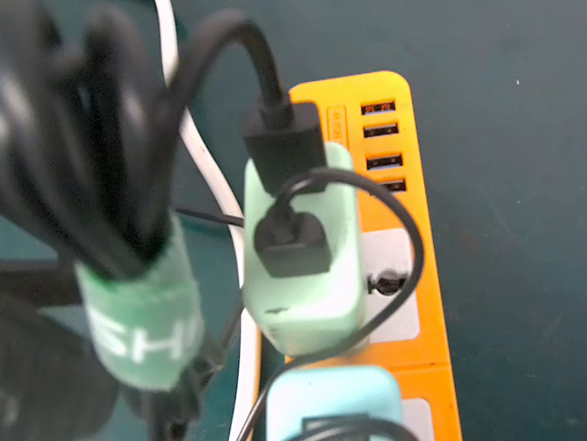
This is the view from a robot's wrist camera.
From where this photo was taken, how far away is the point at 492,40?
Answer:
21.8 cm
Estimate how far from the lens the point at 362,398 is.
Answer:
8.6 cm
Please verify whether the lens is less than 10 cm from the point at 216,205.
Answer:
nope
In three-dimensional space, how far apart are the point at 347,7 and the point at 276,101?
Answer:
17.9 cm
Is distance camera to the point at 523,310 smaller than 7 cm?
Answer:
nope
how far away is the point at 347,7 from the camera in this shot
Answer:
24.9 cm
